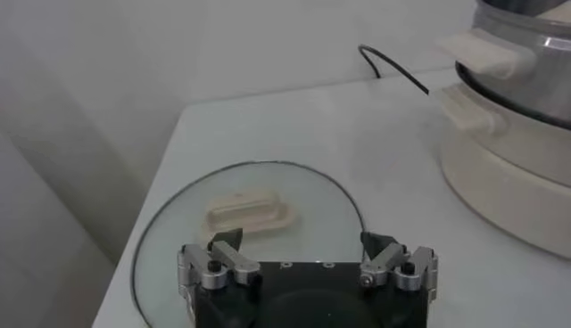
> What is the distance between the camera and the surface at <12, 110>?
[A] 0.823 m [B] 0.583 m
B
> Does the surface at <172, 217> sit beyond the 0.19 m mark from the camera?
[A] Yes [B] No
A
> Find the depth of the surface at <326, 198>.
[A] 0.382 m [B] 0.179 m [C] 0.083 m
A
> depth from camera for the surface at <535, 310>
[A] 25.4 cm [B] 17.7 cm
A
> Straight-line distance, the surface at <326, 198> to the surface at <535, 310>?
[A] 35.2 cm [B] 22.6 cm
B
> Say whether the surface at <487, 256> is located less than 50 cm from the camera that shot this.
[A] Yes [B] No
A
